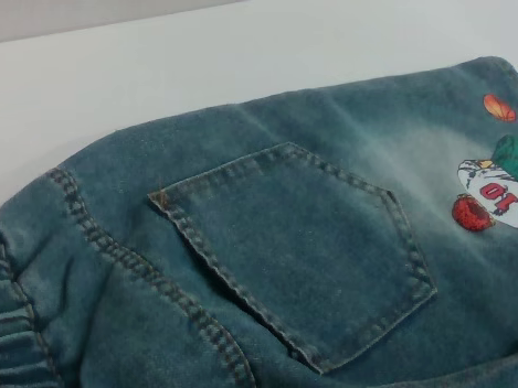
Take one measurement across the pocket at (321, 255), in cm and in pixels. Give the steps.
Physical size ≈ 13.4 cm
Endpoints: (241, 158), (385, 334)
Size in the image = sqrt((385 - 241)^2 + (334 - 158)^2) = 227 px
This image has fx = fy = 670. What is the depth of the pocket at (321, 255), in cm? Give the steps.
Depth = focal length * physical size / size in the image = 670 * 13.4 / 227 = 39.6 cm
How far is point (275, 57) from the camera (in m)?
0.50
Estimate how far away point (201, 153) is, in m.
0.40
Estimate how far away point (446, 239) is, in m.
0.42
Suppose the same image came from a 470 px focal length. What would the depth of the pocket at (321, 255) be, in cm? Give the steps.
Depth = focal length * physical size / size in the image = 470 * 13.4 / 227 = 27.7 cm
